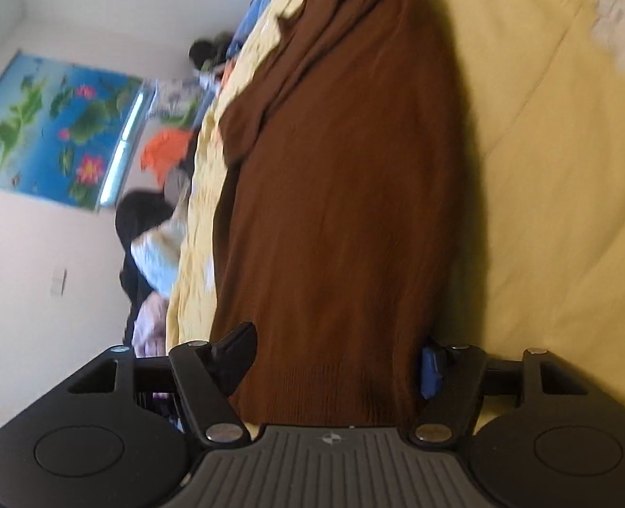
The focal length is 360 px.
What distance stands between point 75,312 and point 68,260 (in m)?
0.34

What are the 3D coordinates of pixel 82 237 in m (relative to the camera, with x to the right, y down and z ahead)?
(-1.572, -0.102, 2.051)

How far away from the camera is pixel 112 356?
81 millimetres

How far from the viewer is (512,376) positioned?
8.0 centimetres

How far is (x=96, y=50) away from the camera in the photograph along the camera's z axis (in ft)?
7.58

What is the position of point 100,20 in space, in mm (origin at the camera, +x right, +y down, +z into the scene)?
(-1981, -2101, 2283)

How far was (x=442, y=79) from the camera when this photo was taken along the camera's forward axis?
0.16 metres

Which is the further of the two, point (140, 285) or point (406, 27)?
point (140, 285)

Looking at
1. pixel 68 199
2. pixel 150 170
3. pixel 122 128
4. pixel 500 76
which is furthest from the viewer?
pixel 122 128

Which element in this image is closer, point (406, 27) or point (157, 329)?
point (406, 27)

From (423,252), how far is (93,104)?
2.99 m

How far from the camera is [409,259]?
14.5 centimetres

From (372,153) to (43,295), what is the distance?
8.065 ft

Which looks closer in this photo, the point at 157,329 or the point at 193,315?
the point at 193,315

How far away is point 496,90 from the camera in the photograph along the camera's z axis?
13.4cm

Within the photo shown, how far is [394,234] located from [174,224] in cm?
89.6

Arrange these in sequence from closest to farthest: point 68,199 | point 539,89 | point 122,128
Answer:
point 539,89 → point 68,199 → point 122,128

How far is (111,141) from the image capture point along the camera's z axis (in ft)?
7.46

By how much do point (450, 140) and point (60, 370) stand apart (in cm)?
249.5

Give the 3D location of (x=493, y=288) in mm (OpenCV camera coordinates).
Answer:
(70, 14, 124)

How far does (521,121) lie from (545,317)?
7.9 centimetres

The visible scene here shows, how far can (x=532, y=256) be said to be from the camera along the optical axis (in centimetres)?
11.1

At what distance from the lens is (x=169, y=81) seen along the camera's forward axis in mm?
2470
